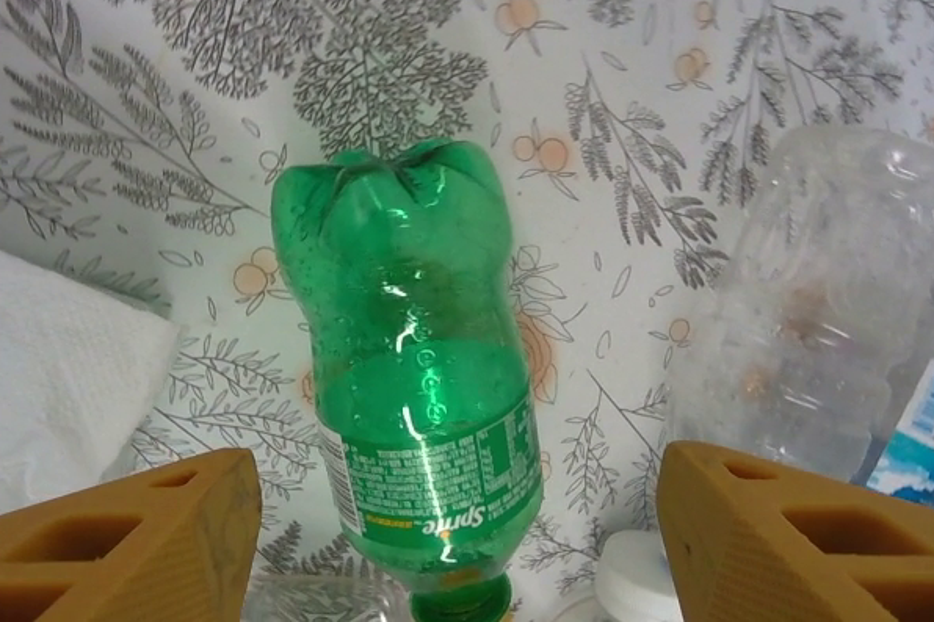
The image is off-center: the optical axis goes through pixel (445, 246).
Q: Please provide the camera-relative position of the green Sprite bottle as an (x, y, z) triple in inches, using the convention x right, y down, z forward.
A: -0.3, 1.2, 5.8
